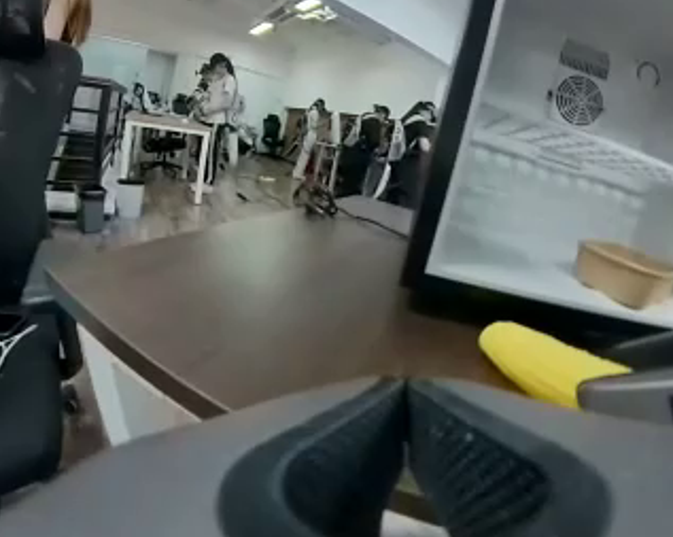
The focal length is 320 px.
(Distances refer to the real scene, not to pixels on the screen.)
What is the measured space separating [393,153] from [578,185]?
2774 mm

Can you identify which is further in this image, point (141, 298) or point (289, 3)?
point (289, 3)

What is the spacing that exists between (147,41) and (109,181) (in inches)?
107.98

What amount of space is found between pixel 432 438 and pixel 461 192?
433 millimetres

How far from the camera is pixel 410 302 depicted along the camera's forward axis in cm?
34.4

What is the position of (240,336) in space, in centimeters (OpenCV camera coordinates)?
(-7.3, 5.2, 24.8)

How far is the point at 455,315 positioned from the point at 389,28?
3.353 m

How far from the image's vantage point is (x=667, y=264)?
1.023 ft

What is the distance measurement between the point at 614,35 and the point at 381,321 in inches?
22.39

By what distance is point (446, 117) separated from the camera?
0.826 ft

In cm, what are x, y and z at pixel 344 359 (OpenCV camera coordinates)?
(0.5, 6.9, 24.4)

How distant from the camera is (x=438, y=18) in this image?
2779mm

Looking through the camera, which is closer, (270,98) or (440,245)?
(440,245)

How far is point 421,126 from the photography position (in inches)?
110.41

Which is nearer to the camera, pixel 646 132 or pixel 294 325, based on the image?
pixel 294 325

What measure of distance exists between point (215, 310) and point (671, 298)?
548mm

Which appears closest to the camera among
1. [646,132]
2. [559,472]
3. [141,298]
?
[559,472]

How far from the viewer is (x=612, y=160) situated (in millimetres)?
308

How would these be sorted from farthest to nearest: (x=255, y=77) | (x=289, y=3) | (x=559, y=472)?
(x=255, y=77) → (x=289, y=3) → (x=559, y=472)

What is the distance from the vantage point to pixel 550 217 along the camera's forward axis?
1.428 ft

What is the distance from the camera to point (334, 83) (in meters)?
3.993

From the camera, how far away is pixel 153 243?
36.3 centimetres

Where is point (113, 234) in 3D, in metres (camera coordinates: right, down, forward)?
(-1.521, -0.184, 2.034)
